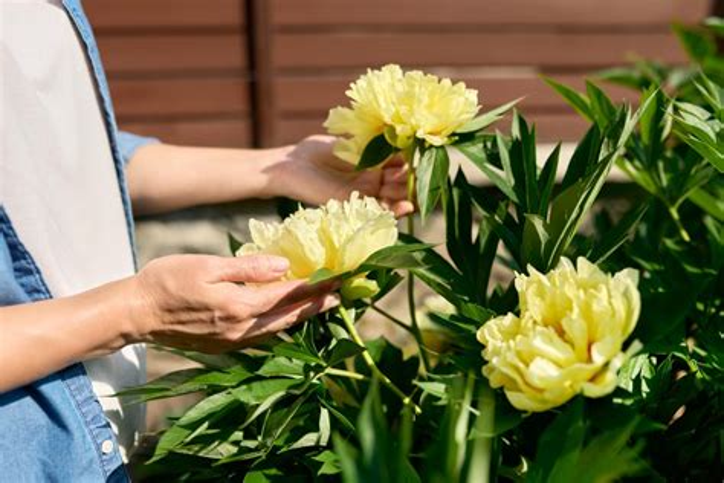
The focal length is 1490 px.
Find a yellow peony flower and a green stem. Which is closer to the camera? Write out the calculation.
Yellow peony flower: pixel (562, 335), depth ≈ 121.4 cm
Green stem: pixel (410, 272), depth ≈ 141.9 cm
Depths: 121.4 < 141.9
Answer: yellow peony flower
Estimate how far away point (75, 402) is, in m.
1.45
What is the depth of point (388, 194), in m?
1.62
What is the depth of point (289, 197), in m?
1.69
